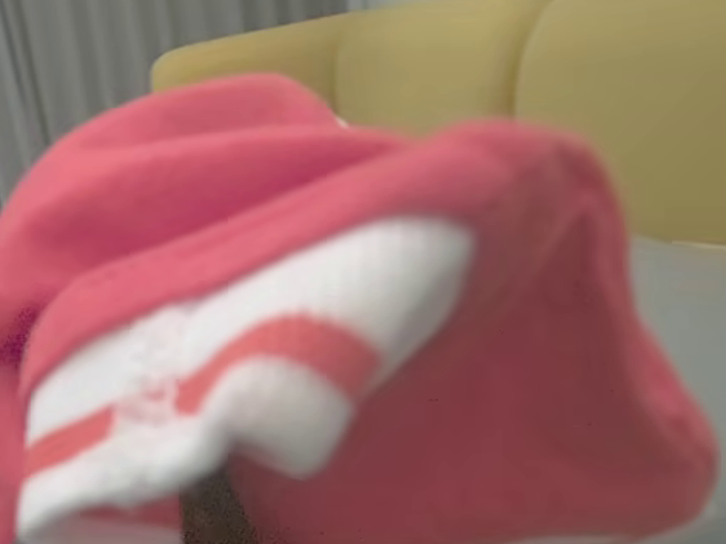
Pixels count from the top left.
(1) Point [359, 42] — depth? Give it in m. Round it.
Solution: 2.5 meters
(2) Range to point [694, 296]? Give it in m. Round it.
Solution: 0.9 meters
(3) Quick one: depth of point [517, 97]? Give it in m. Round it.
Solution: 1.6 meters
(4) Looking at this photo, is point [10, 5] farther from the camera than point [386, 45]?
Solution: Yes
(5) Has point [88, 11] got more than 2 meters of space between it and the camera?
Solution: Yes
(6) What's the length of the vector from point [517, 97] to point [88, 11]? Give it in m. Round it.
Solution: 2.4 meters
(7) how far apart point [694, 296] and point [359, 42]
Give it in m. Round it.
Solution: 1.8 meters
(8) Checking: how far is point [60, 107] from my camera right now? Give it in m. Round it.
Solution: 3.4 meters
